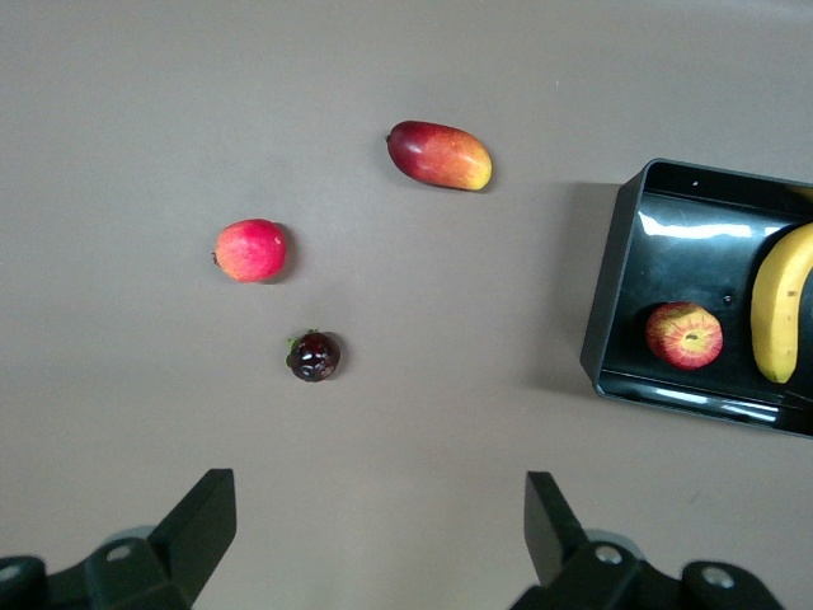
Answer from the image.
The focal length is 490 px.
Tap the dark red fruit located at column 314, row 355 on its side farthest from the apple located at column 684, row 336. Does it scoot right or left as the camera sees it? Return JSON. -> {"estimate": "right"}
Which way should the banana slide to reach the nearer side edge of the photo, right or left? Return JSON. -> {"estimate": "right"}
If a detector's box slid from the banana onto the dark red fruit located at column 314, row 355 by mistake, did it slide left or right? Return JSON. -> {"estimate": "left"}
